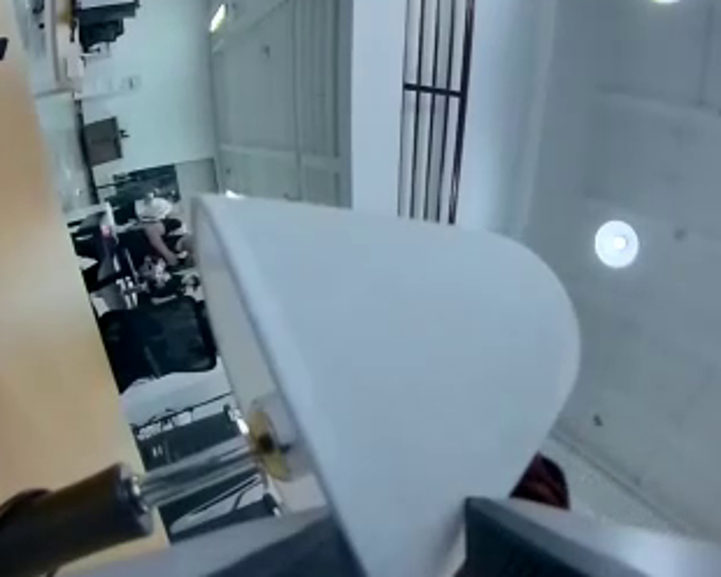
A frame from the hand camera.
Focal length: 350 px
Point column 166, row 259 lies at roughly 2.6 m from the camera.
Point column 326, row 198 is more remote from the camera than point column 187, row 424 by 1.1 m.
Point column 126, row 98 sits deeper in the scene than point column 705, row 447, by 2.0 m.
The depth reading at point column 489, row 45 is 3.0 m.
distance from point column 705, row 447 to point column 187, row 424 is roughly 5.4 m
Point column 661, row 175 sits 2.9 m from the camera.
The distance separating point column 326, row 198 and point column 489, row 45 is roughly 2.2 m.
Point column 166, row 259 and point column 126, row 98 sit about 4.1 m from each other.
